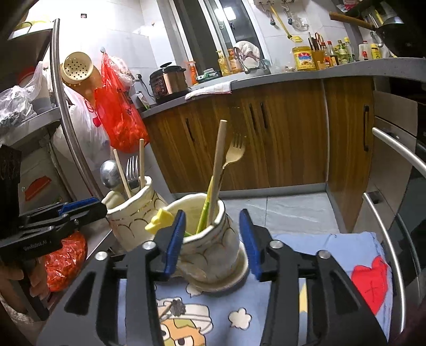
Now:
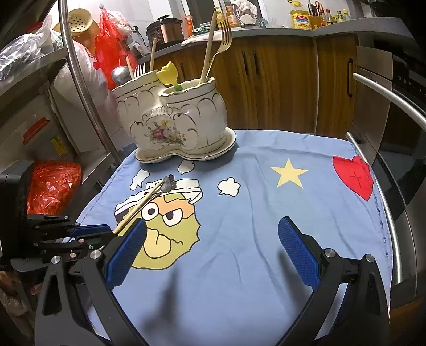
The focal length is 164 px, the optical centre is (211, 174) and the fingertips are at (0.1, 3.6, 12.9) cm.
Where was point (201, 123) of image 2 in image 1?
[209, 268]
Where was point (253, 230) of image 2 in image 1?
out of view
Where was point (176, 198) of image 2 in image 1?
[187, 325]
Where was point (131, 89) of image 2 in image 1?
[122, 216]
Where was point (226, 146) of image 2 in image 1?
[237, 277]
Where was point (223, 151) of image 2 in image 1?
[234, 282]
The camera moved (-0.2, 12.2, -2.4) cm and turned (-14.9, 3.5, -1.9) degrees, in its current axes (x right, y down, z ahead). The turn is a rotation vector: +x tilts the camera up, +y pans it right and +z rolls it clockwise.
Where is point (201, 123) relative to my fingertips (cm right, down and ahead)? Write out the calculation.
Same point in image 1: (209, 268)
Lens distortion: too large to triangulate
Estimated depth ≈ 19.9 cm
Right of the camera ≈ -1.1 cm
Down from the camera ≈ -6.4 cm
From the fingertips = (right, down, depth) - fingertips = (-1.1, -6.4, 19.9) - (0.1, 3.6, 12.9) = (-1.2, -10.0, 7.0) cm
Between the fingers? no
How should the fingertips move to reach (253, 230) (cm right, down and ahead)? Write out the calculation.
Same point in image 1: out of view, so can't triangulate
Estimated depth ≈ 15.4 cm
Right of the camera ≈ 4.2 cm
Down from the camera ≈ 5.6 cm
From the fingertips = (right, down, depth) - fingertips = (4.2, 5.6, 15.4) - (0.1, 3.6, 12.9) = (4.1, 2.0, 2.5) cm
Between the fingers? no
